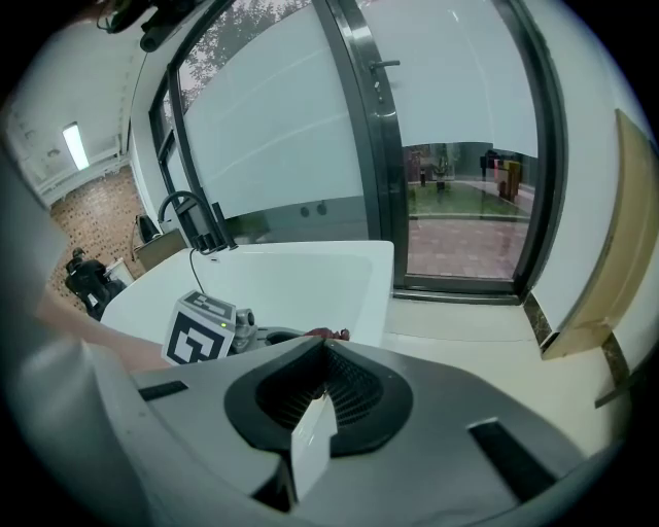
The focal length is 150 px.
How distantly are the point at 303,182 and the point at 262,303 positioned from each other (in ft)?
2.142

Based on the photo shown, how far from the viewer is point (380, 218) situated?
0.697 m

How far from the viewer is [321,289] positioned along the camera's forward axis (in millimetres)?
397

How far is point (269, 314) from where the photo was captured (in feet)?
1.876

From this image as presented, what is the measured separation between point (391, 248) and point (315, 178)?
0.627m

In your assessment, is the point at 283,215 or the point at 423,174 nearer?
the point at 423,174

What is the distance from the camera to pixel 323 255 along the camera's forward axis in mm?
357

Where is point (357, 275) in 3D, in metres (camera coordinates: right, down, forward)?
(0.066, 0.024, 0.334)

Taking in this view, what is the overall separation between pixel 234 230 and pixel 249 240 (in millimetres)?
211

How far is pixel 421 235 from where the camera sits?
697 mm

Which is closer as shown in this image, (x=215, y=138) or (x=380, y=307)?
(x=380, y=307)

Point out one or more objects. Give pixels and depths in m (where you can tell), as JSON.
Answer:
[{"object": "pale floor", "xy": [464, 319], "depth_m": 0.627}, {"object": "dark faucet", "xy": [210, 225], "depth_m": 0.560}, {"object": "glass door", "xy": [453, 154]}]

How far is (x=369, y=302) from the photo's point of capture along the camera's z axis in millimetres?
225

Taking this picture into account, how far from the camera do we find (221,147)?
2.796 ft

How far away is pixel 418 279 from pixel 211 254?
3.451 feet

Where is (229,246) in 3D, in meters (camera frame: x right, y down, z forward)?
(-0.393, -0.072, 0.558)

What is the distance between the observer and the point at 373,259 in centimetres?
31.2

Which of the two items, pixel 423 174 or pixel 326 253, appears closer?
pixel 326 253
